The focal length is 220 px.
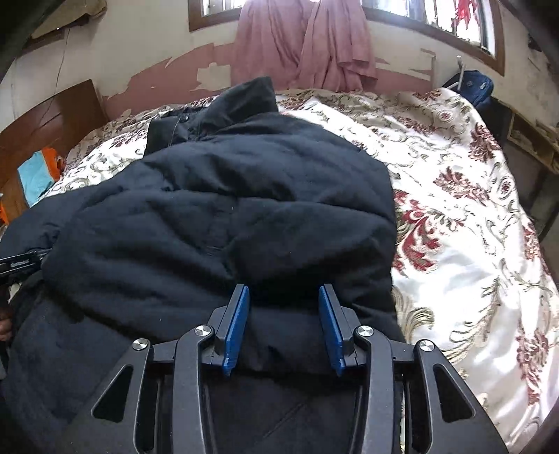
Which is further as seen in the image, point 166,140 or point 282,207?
point 166,140

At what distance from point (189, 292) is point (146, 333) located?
0.116ft

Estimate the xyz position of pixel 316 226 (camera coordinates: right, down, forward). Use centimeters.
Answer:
(2.2, -0.6, 12.9)

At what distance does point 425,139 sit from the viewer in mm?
520

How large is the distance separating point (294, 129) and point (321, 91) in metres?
0.670

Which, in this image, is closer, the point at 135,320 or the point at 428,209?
the point at 135,320

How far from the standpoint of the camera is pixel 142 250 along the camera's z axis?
11.3 cm

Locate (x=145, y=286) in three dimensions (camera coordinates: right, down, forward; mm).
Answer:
(-78, 29, 104)

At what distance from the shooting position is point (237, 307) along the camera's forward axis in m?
0.094

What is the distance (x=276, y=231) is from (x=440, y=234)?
8.04 inches

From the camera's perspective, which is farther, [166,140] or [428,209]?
[166,140]

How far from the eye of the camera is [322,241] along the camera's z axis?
12.5 centimetres

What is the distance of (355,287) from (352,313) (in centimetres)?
3.7

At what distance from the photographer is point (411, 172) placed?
38.1 cm

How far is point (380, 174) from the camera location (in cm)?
21.0

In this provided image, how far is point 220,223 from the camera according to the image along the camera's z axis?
0.134 metres

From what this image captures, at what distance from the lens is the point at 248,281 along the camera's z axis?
0.117 metres

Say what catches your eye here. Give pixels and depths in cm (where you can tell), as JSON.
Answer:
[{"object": "dark navy padded jacket", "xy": [223, 209], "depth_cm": 14.0}, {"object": "pink cloth", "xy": [307, 44]}, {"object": "floral quilt", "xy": [454, 216]}, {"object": "window", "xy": [436, 17]}, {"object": "wooden headboard", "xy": [52, 115]}]
